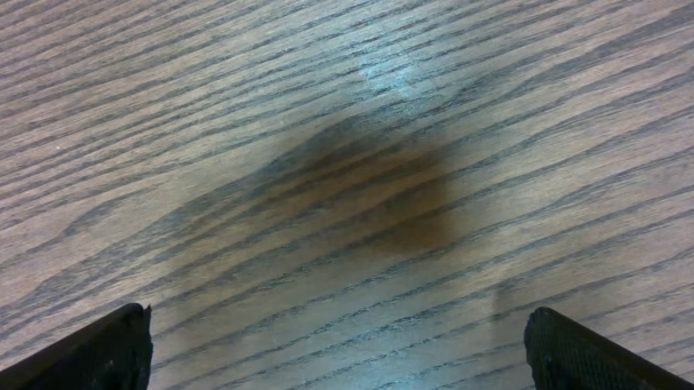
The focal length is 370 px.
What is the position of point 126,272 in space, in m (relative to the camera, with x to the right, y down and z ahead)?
(-0.075, 0.026, 0.125)

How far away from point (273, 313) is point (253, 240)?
0.084 feet

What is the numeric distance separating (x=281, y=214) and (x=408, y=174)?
0.138 ft

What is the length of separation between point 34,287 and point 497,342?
0.519 ft

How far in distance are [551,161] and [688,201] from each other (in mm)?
43

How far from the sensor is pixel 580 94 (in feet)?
0.357

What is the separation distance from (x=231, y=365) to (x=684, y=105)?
0.164m

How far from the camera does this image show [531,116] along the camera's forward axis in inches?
4.35

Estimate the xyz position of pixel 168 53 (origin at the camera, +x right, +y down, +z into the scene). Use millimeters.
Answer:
(-56, -44, 114)

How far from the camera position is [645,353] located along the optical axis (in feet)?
0.388

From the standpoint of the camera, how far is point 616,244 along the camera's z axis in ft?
0.375

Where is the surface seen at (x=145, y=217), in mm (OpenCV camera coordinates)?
(-66, 8, 122)

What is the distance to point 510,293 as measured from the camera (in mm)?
118

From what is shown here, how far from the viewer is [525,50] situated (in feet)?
0.355

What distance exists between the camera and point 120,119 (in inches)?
4.65

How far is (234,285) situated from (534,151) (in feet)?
0.342

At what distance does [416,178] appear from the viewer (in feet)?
0.378

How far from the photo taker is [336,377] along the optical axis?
0.126 m
